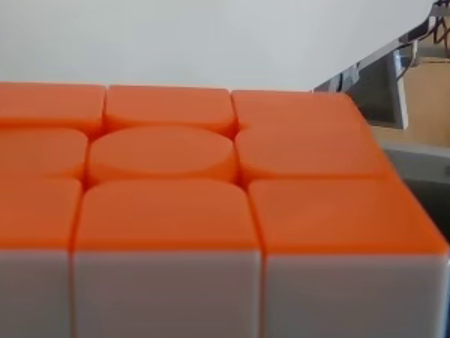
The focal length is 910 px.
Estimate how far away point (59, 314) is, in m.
0.085
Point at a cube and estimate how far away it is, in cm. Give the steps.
Position in the image: (167, 248)
Edge pixels: (75, 293), (258, 293)
Span in the image = 258 − 75 = 183 px
True span ≈ 1.7 cm
Depth = focal length × true span / span in the image = 910 × 1.7 / 183 = 8.5 cm
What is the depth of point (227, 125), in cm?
11.6
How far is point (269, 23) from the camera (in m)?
0.591
